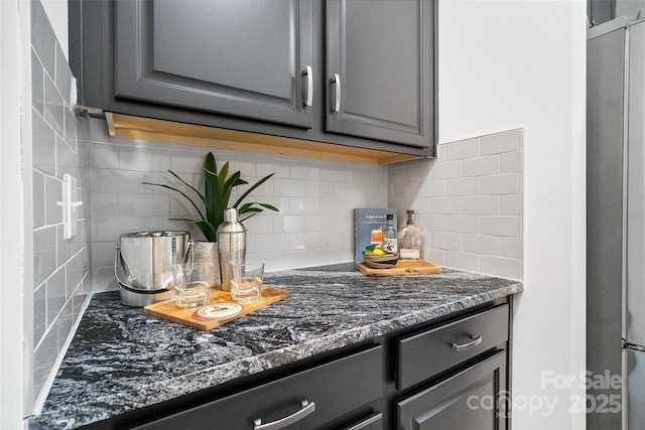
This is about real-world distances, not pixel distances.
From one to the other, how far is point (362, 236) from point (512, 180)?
2.32ft

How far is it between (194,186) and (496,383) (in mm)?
1309

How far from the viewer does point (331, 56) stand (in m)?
1.15

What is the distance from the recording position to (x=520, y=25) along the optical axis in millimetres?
1204

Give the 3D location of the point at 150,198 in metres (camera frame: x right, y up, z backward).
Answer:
(-0.60, 0.06, -1.13)

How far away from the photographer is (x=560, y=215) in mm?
1088

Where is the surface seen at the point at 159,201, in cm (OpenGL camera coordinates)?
(-58, 5, -115)

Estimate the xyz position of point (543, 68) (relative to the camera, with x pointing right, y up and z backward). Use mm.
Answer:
(776, 513, -1136)

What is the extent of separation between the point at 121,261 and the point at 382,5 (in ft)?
4.25

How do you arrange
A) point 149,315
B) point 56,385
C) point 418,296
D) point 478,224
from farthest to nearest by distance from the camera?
point 478,224
point 418,296
point 149,315
point 56,385

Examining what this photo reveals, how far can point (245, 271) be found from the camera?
3.37 feet

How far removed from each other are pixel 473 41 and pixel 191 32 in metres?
1.10

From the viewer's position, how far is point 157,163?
1.15 meters

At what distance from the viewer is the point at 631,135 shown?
1.03 m

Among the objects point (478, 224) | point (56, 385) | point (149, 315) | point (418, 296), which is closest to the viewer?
point (56, 385)

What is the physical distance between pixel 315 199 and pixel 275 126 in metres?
0.53

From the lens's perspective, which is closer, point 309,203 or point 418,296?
point 418,296

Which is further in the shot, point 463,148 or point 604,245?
point 463,148

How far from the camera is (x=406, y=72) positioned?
135 centimetres

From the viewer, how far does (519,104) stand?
47.3 inches

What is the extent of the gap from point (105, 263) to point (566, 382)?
5.16ft

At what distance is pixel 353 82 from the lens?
1.20m

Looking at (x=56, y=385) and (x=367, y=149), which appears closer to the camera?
(x=56, y=385)
